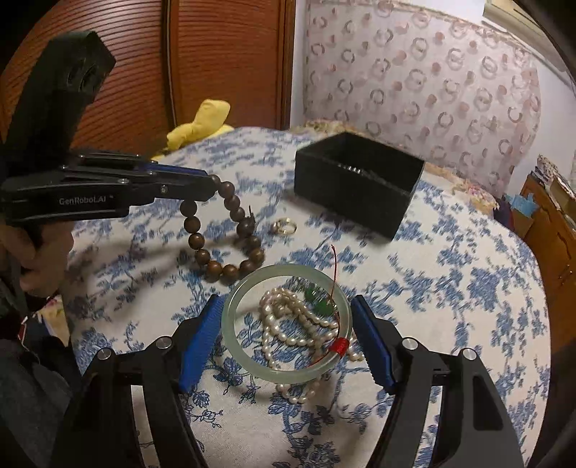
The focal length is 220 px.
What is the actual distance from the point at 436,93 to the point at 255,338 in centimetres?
213.0

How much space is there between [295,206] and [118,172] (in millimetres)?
186

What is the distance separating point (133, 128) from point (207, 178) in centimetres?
80.1

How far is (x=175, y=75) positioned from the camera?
590 millimetres

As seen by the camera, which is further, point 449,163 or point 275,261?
point 449,163

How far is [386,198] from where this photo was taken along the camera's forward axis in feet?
0.618

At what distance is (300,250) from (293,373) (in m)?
0.121

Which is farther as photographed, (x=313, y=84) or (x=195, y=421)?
(x=313, y=84)

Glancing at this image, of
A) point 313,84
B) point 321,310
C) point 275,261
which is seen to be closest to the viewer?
point 321,310

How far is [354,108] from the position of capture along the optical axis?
1.755m

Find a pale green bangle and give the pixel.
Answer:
[245, 356]

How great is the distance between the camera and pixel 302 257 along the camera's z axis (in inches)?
7.62

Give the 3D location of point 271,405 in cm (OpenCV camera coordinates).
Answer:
(-0.9, 9.8, 10.8)

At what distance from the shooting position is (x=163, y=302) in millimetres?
154

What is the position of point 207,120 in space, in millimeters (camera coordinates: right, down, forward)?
(-243, -375, 576)

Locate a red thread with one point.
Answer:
[340, 346]

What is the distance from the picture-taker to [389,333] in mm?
80

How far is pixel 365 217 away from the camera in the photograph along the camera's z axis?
21.8 cm

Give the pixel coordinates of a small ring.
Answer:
(284, 227)

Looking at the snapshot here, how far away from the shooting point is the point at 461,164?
4.698 feet
